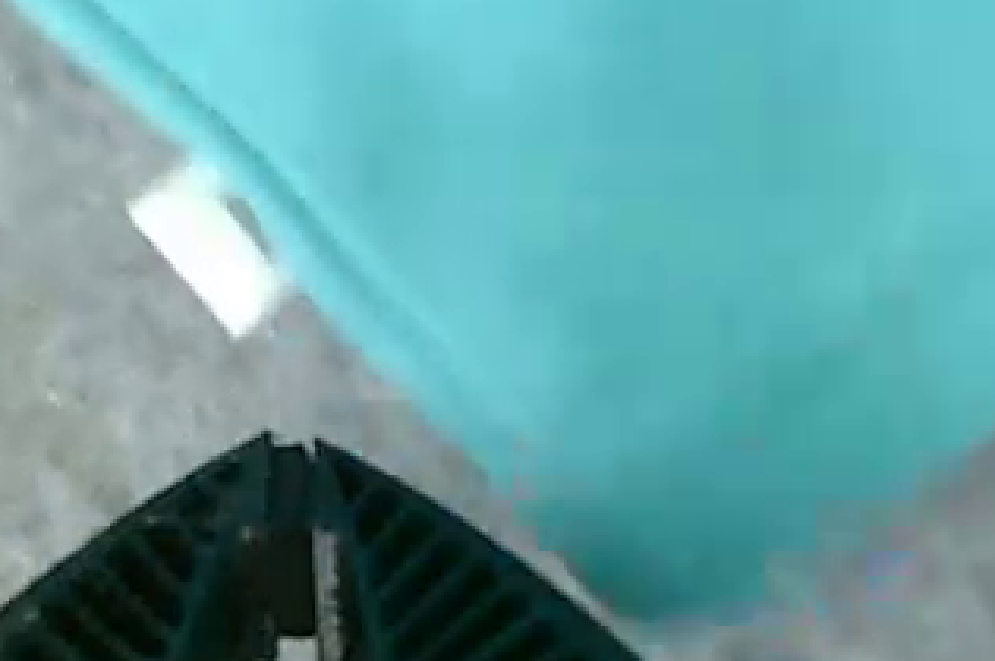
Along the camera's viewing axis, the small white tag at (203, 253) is 15 cm out.
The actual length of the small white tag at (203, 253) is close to 2 cm.
